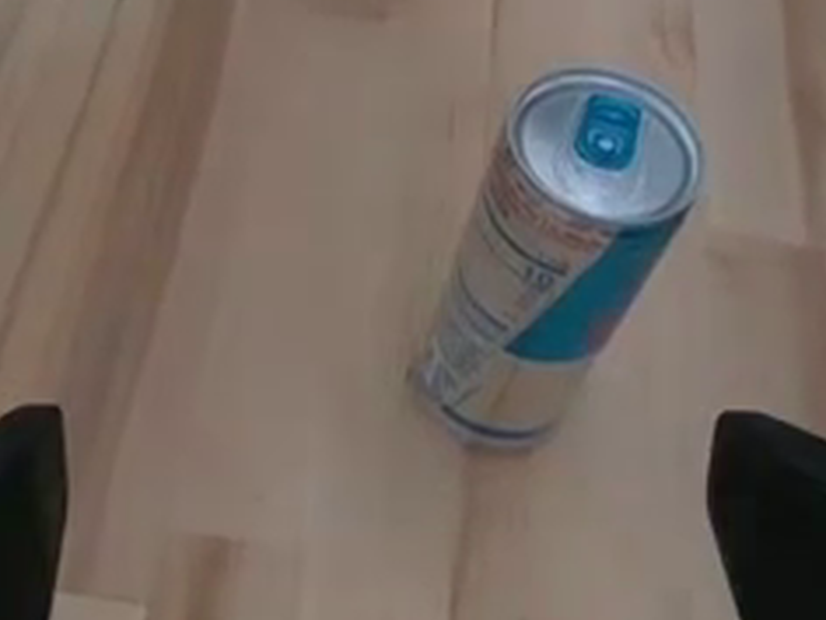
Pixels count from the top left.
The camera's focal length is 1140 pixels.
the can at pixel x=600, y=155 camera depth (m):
0.29
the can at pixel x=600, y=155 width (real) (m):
0.05
